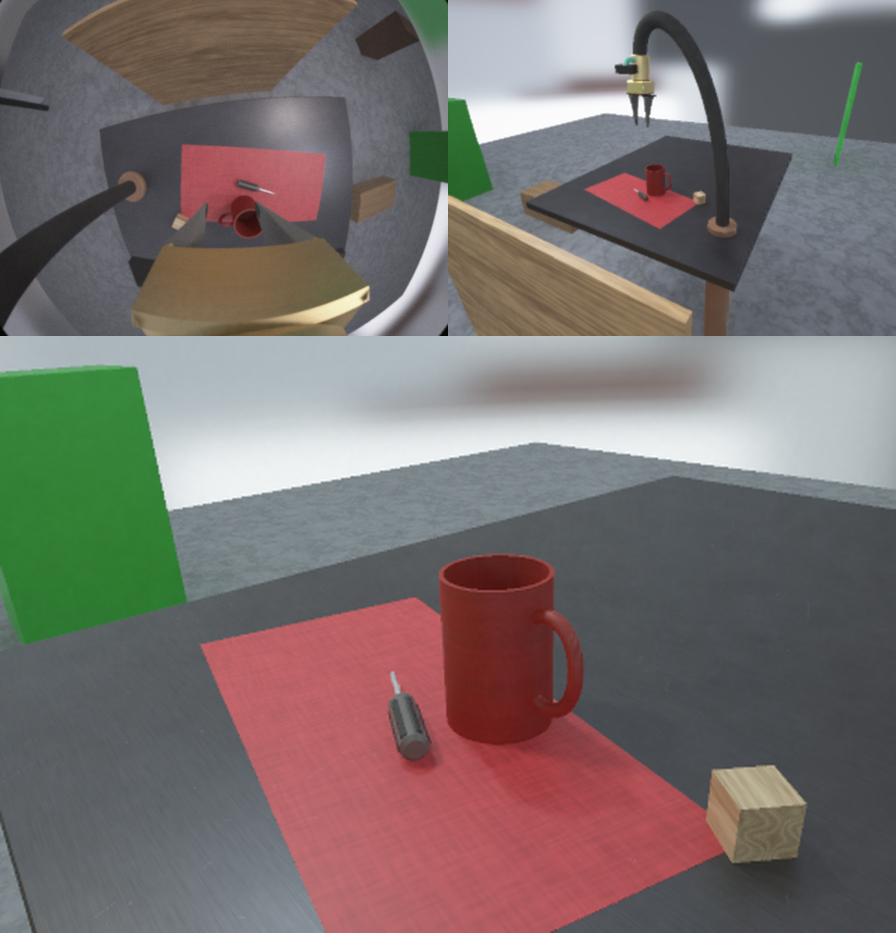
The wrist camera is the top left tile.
Is it more than 69 centimetres from the camera to point (358, 207)? True or false? True.
Depth reading at the block at (180, 220)? Say it as you would aloud. Forty-five centimetres.
How long would a straight line from point (393, 96) to point (315, 156) be? Say it as you would aloud. Two hundred twelve centimetres.
